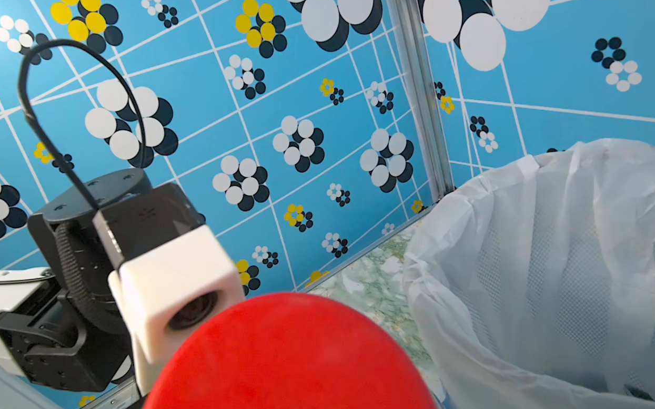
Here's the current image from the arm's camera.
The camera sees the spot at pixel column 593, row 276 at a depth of 36.9 centimetres.
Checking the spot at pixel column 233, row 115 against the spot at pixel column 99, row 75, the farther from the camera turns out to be the spot at pixel column 233, row 115.
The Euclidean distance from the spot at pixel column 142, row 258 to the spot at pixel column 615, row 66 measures 62.9 centimetres.
